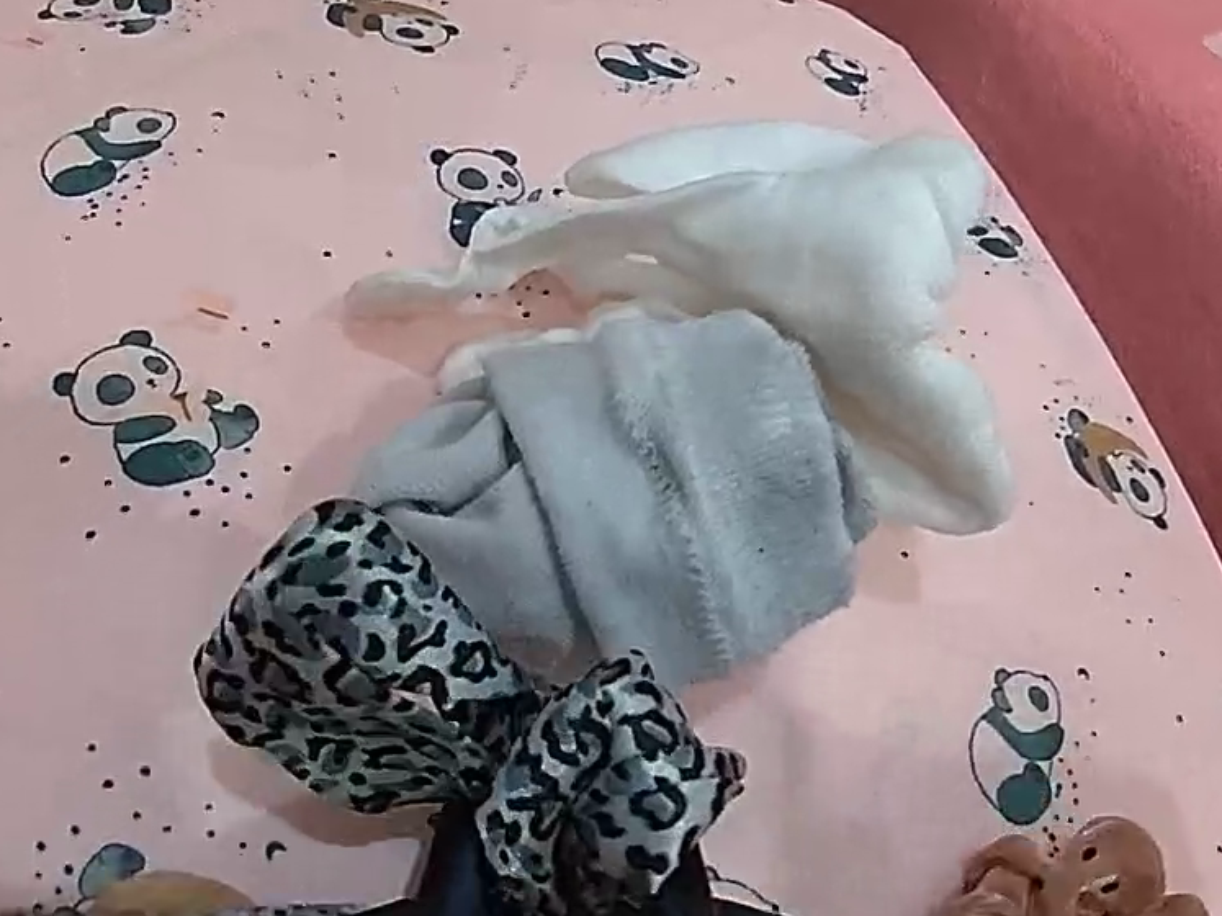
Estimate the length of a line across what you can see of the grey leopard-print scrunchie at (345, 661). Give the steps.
Real size ≈ 5.7 cm
Edge pixels: (282, 539), (644, 910)
Size in the image = √((644 - 282)² + (910 - 539)²) = 518 px
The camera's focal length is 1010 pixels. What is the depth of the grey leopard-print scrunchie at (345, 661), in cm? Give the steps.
Depth = focal length × real size / size in the image = 1010 × 5.7 / 518 = 11.1 cm
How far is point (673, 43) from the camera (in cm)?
26.3
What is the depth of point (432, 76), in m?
0.221
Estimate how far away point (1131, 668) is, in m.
0.187
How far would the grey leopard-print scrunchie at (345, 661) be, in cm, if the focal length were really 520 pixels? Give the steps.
Depth = focal length × real size / size in the image = 520 × 5.7 / 518 = 5.7 cm
